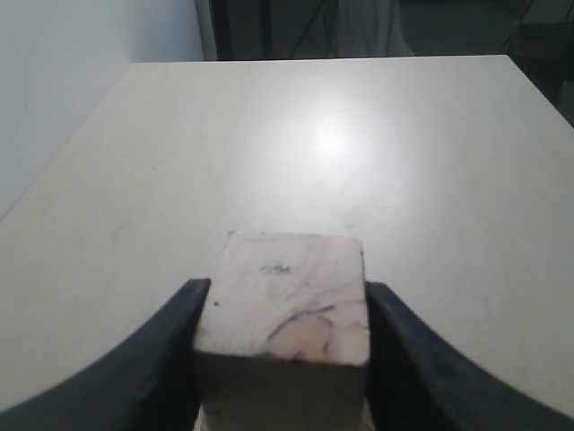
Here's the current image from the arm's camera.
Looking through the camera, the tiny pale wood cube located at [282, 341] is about ten centimetres away.
